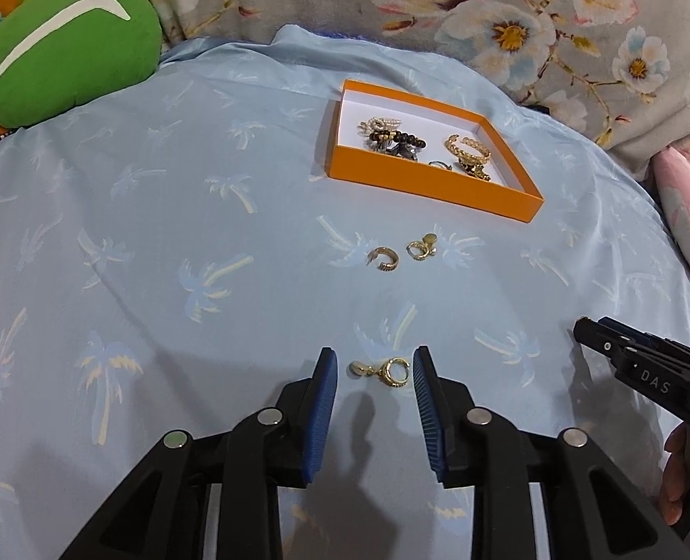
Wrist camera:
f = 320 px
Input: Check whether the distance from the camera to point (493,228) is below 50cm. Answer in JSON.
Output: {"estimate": true}
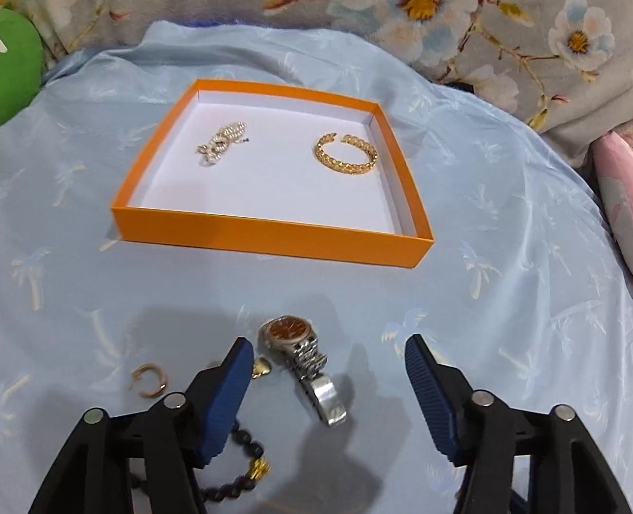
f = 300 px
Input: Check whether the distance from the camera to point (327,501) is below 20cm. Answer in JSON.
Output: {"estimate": true}
